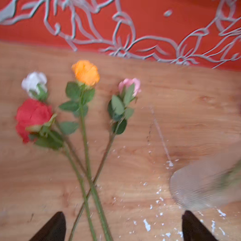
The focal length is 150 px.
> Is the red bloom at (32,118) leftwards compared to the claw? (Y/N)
Y
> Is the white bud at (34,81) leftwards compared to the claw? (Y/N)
Y
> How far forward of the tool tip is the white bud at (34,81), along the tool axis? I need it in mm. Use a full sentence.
For the fingertips to be even with the white bud at (34,81), the arm must advance 312 mm.
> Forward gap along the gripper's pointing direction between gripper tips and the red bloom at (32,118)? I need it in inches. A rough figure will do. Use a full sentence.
Measured along the approach axis, the fingertips are short of the red bloom at (32,118) by 9 in.
